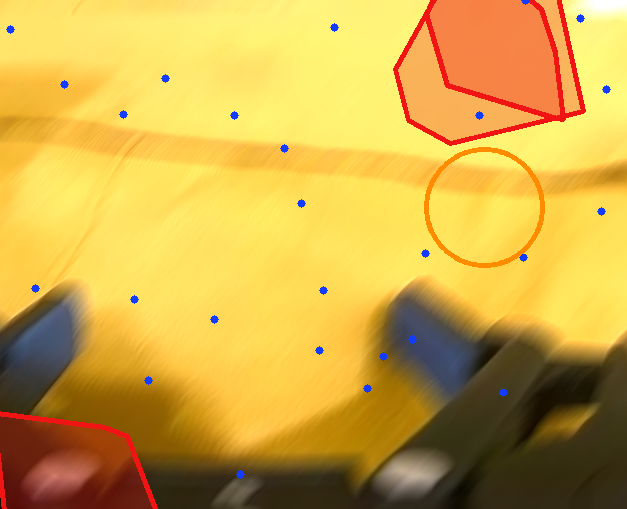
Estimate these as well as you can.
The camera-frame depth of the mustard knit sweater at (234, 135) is 189mm.
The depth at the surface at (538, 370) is 84mm.
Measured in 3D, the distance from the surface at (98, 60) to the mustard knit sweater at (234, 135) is 83mm.
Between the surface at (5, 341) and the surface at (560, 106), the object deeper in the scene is the surface at (560, 106).
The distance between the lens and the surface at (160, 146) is 189mm.
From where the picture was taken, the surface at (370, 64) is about 215mm away.
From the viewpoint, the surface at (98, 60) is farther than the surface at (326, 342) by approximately 87mm.
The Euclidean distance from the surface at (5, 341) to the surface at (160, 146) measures 109mm.
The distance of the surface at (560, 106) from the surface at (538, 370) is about 147mm.
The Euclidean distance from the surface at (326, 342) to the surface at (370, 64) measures 121mm.
